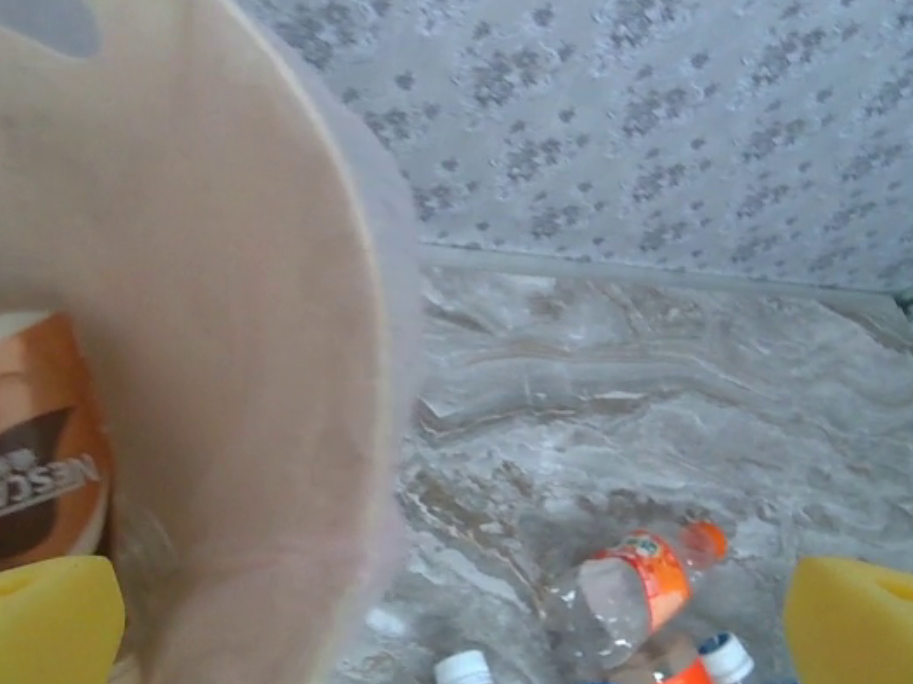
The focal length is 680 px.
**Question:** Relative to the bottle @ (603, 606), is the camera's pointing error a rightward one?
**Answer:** No

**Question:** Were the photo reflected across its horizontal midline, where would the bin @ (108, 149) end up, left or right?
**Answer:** Left

